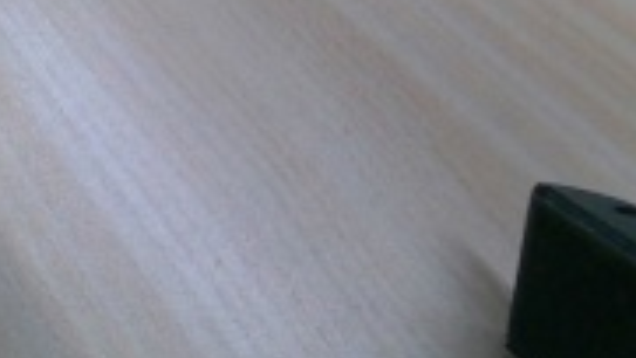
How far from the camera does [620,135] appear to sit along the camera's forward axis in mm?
133

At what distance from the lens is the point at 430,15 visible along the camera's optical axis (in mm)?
137

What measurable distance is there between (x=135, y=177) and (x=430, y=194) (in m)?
0.04

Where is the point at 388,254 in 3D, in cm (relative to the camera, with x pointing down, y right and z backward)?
(1.1, 0.9, -11.6)

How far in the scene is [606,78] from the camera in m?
0.14

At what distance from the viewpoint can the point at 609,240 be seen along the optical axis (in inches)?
3.29

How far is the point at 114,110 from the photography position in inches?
4.61

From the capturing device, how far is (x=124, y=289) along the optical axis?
0.10 metres

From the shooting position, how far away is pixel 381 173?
0.12m

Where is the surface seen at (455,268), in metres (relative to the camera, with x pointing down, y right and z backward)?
(0.013, 0.019, -0.117)

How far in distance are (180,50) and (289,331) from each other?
0.162 ft

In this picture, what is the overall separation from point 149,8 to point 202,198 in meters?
0.04

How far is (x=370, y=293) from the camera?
11.2 centimetres

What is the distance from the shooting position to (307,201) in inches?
4.60

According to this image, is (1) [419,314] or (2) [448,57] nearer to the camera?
(1) [419,314]

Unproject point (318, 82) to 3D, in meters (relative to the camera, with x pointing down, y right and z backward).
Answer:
(-0.016, -0.001, -0.127)

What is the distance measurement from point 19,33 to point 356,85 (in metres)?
0.06
